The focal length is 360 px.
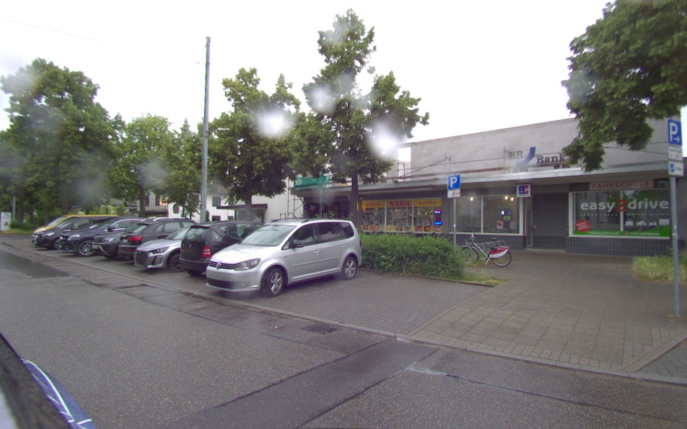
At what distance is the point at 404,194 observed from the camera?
2282cm

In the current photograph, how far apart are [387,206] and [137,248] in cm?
1593

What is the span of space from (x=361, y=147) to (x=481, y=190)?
7965 mm

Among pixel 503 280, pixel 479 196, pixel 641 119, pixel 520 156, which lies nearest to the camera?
pixel 503 280

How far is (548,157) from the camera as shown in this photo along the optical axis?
16425 millimetres

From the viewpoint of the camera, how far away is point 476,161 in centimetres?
1960

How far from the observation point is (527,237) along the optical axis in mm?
18830

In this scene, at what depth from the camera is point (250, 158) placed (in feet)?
69.1

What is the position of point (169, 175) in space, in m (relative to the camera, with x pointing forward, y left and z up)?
(30.12, 14.27, 3.09)

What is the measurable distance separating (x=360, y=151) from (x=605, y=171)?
34.2 feet

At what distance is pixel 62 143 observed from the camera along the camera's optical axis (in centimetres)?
2699

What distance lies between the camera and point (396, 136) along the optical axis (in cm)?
1530

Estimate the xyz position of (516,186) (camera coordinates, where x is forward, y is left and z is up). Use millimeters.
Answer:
(18636, -9289, 1351)

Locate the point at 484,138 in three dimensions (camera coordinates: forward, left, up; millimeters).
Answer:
(19408, -7934, 3967)

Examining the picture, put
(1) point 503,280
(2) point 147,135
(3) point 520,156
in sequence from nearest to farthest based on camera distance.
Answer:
(1) point 503,280 < (3) point 520,156 < (2) point 147,135

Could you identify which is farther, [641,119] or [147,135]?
[147,135]

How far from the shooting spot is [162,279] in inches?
400

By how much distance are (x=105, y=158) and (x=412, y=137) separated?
2527 cm

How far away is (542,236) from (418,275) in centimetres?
1249

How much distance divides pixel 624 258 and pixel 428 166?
10.1 m

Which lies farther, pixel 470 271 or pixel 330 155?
pixel 330 155

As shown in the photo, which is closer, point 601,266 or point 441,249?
point 441,249

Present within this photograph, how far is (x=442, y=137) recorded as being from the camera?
2080cm
